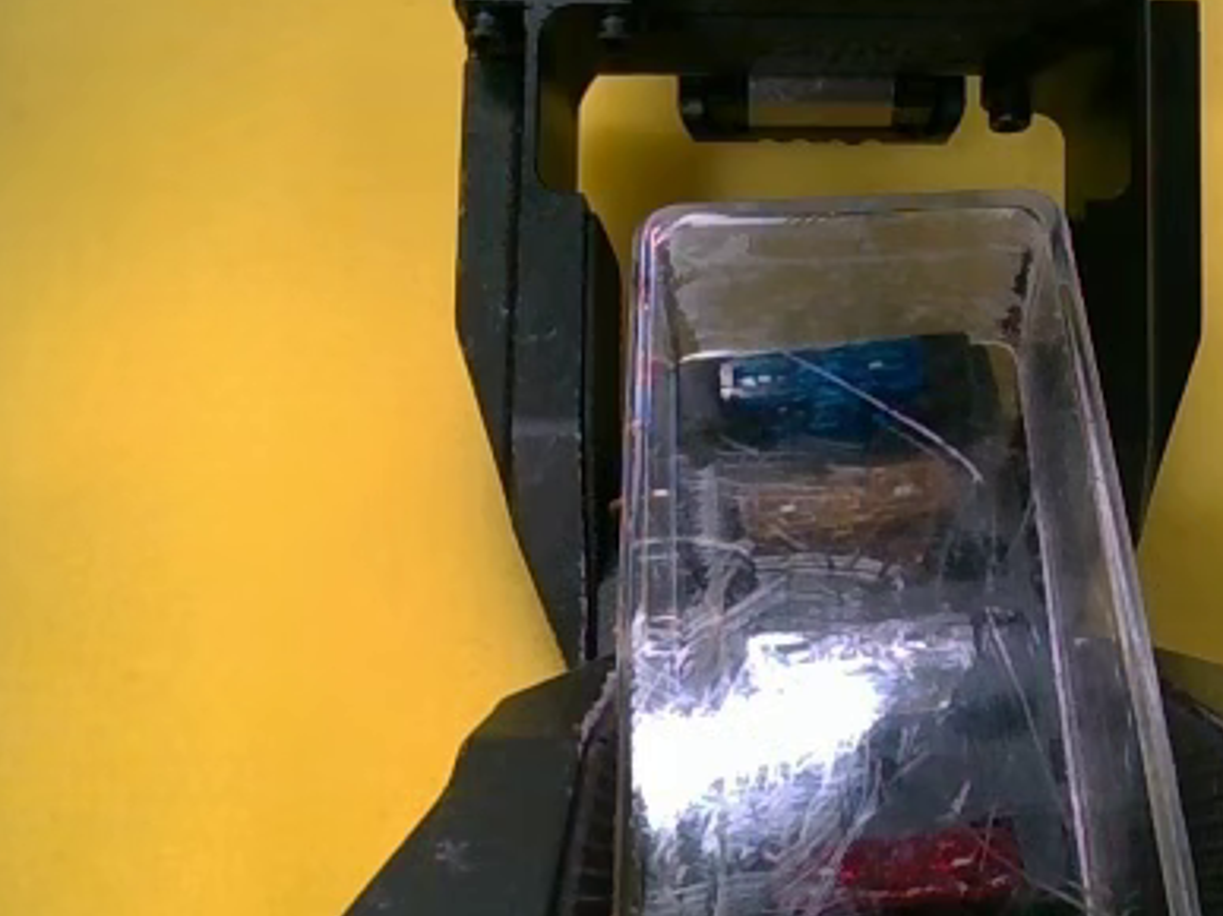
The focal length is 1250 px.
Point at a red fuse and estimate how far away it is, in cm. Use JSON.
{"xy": [965, 863], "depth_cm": 8.9}
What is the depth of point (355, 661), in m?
0.131
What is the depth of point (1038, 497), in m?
0.104
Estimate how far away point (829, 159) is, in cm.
16.1
